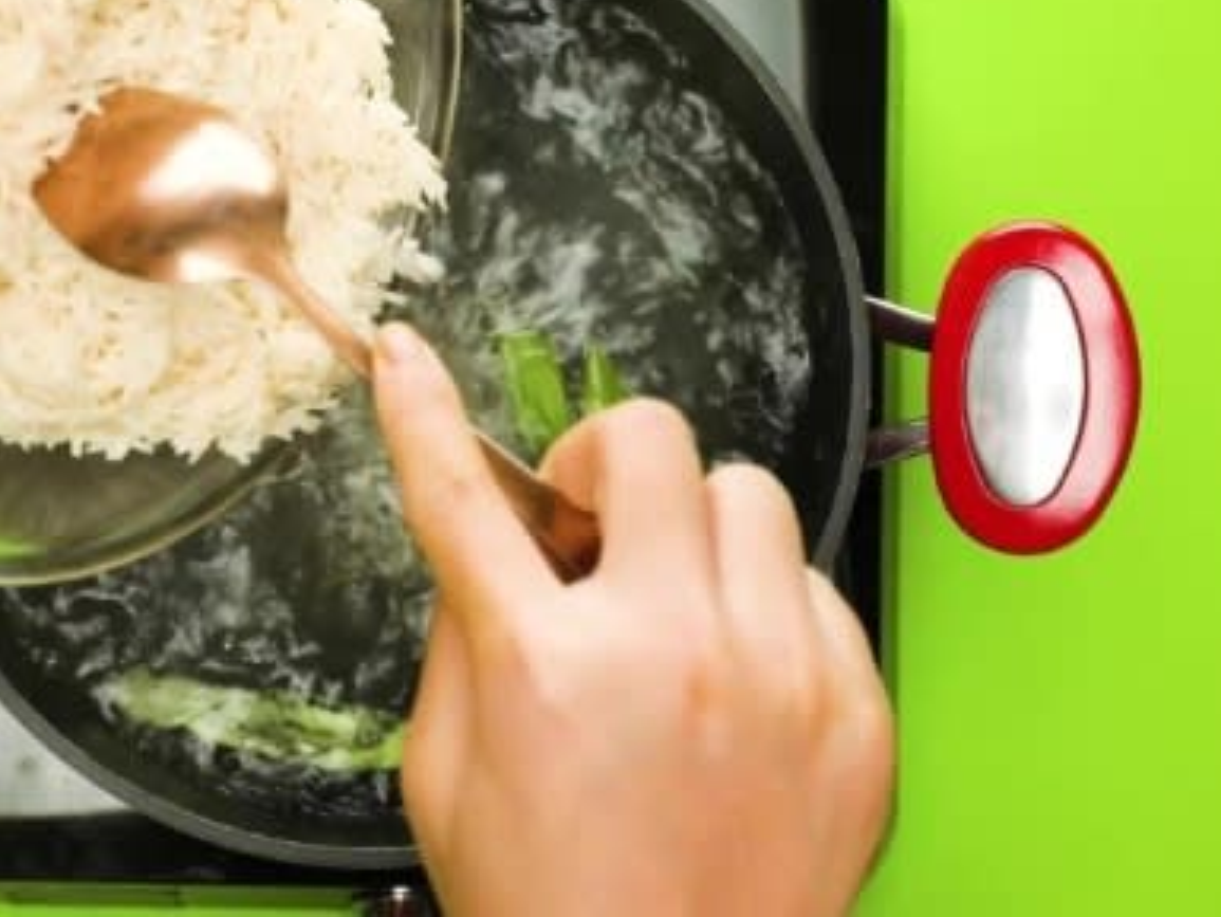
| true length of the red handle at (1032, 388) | 9.1 cm. |
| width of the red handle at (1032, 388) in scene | 5.8 cm. |
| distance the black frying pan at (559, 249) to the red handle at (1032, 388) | 17.3 cm. |
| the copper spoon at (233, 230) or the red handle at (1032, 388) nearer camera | The copper spoon. |
